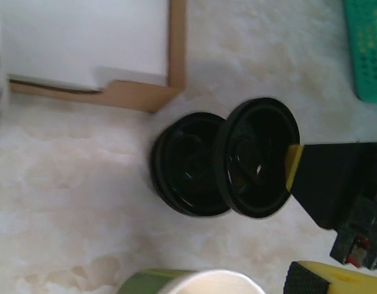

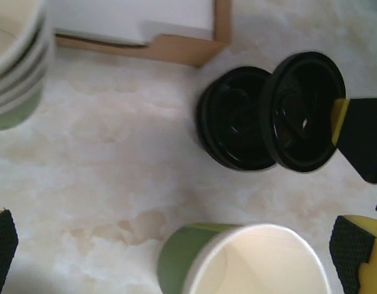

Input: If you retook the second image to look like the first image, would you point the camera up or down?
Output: up
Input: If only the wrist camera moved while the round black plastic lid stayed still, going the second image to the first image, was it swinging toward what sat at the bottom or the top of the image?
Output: the top
